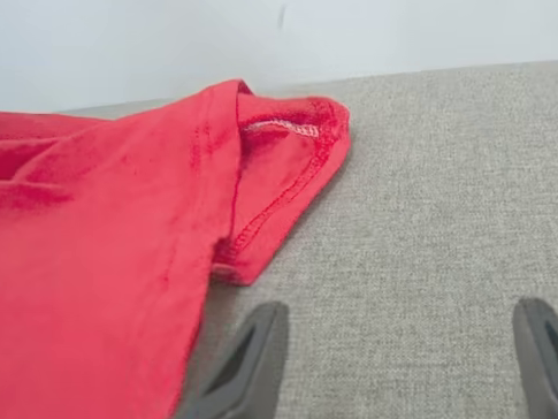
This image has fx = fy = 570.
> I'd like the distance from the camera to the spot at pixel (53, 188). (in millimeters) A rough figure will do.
about 244 mm
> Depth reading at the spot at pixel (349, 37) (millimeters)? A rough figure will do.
about 522 mm
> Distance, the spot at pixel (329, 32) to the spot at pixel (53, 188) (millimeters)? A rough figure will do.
about 343 mm
